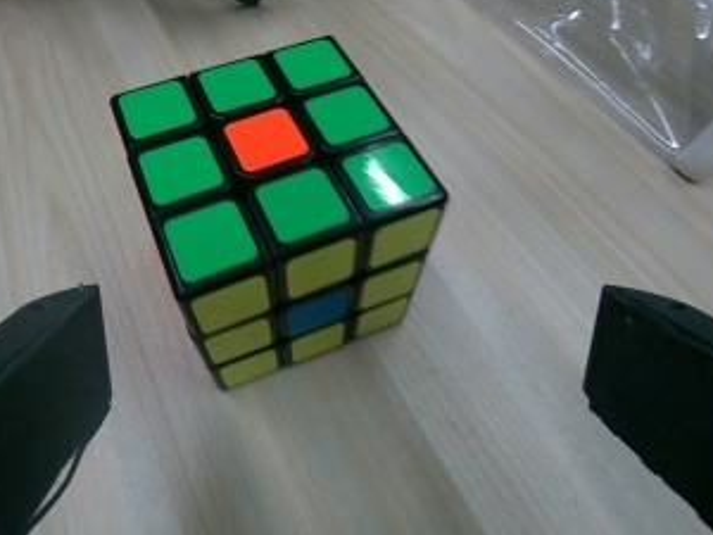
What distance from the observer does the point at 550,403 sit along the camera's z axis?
0.14 m

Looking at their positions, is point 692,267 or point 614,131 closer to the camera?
point 692,267

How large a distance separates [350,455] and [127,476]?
56 mm

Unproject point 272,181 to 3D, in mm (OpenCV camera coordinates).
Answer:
(-17, -17, 102)

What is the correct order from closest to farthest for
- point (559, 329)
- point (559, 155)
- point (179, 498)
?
point (179, 498) → point (559, 329) → point (559, 155)

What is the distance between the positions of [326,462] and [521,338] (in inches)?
2.55

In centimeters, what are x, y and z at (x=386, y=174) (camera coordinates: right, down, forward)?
(0.6, -1.9, 10.5)

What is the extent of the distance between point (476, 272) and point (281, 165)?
79 millimetres

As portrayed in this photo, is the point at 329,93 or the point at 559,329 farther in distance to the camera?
the point at 559,329

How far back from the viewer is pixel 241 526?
12.0 centimetres

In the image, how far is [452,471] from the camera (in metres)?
0.13

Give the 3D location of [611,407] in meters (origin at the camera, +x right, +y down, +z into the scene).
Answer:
(0.042, 0.023, 0.090)

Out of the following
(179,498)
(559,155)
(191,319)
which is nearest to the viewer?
(191,319)

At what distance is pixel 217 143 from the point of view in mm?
106

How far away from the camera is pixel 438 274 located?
0.16 meters

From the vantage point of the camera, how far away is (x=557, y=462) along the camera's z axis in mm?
134

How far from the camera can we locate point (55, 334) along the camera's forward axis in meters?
0.07

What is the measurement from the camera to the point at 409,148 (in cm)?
10.9

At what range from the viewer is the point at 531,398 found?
142 millimetres

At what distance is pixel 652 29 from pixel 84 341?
0.25m

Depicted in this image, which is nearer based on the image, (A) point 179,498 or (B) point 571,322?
(A) point 179,498

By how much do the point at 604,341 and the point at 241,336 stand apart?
0.229 feet

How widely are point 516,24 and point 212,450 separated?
206mm
